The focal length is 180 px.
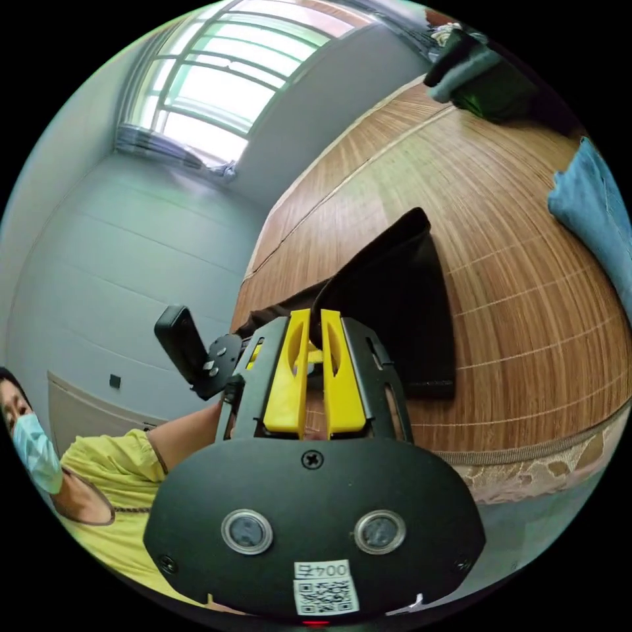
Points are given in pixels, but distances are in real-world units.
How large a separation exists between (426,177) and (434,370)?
1.479 feet

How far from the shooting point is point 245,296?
123.1 centimetres

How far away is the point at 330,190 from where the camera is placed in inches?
28.75

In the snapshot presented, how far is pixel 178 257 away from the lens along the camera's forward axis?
1.675 meters

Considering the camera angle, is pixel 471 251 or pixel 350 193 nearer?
pixel 471 251

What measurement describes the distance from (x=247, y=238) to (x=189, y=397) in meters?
2.047

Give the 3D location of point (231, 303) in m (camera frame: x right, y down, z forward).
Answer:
(-0.949, -0.176, 2.015)

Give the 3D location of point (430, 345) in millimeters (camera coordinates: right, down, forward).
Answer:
(174, 41, 238)

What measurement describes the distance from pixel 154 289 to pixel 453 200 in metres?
2.281

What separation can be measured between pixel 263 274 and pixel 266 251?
0.765ft

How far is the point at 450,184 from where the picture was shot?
26.8cm

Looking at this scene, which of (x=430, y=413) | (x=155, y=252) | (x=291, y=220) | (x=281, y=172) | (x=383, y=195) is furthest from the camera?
(x=281, y=172)

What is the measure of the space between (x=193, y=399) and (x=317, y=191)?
2038 mm

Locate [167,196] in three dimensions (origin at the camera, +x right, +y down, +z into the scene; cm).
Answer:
(-191.2, -159.6, 162.6)

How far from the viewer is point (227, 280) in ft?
6.639

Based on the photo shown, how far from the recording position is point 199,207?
1.900 m

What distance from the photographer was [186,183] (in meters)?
1.804

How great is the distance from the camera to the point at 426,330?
0.815 ft

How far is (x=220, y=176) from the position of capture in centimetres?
197.7

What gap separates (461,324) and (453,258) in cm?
11.7

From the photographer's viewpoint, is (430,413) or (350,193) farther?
(350,193)

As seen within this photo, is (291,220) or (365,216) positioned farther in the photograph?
(291,220)

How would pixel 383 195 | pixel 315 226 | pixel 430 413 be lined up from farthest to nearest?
1. pixel 315 226
2. pixel 383 195
3. pixel 430 413
